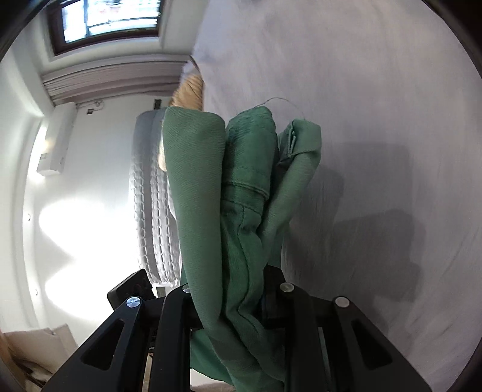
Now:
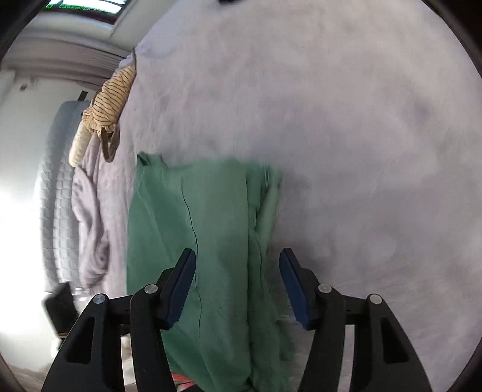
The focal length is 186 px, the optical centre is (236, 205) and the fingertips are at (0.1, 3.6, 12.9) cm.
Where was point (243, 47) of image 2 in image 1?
[299, 49]
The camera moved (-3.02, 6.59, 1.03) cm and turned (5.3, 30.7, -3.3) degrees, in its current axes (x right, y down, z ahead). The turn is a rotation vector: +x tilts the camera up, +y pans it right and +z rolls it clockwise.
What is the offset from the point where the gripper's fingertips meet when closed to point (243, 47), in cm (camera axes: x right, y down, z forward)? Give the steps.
Same point in image 1: (299, 49)
Lens distortion: too large to triangulate
Depth by eye: about 19.1 cm
Right of the camera: about 1.0 cm
Down from the camera: about -22.3 cm
From the fingertips = (right, down, depth) - fingertips = (1.0, -22.3, 19.1) - (0.1, 3.6, 12.9) = (0.9, -25.9, 6.2) cm
Would the fingertips close on that exact spot? no
